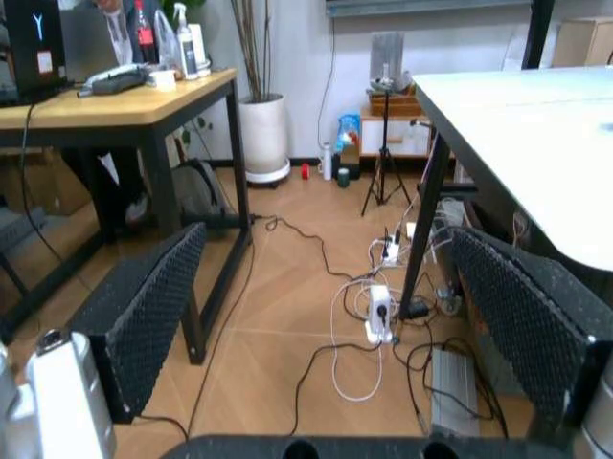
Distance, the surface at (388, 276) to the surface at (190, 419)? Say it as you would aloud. Ninety-eight centimetres.
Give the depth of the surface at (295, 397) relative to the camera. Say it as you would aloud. One hundred eight centimetres.
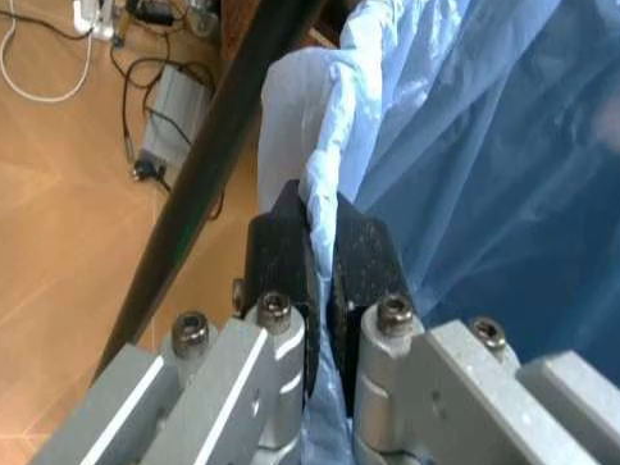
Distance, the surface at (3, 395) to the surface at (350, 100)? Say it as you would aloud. Seventy-five centimetres.
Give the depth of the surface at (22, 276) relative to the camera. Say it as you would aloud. Seventy-two centimetres.
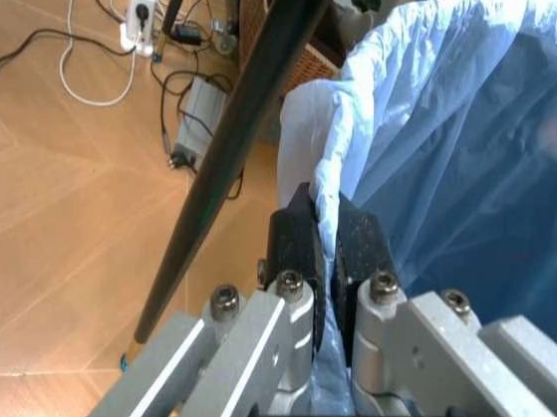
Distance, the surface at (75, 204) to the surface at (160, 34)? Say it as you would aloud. Fifty-one centimetres.
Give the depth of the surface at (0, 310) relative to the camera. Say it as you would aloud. Sixty-four centimetres.
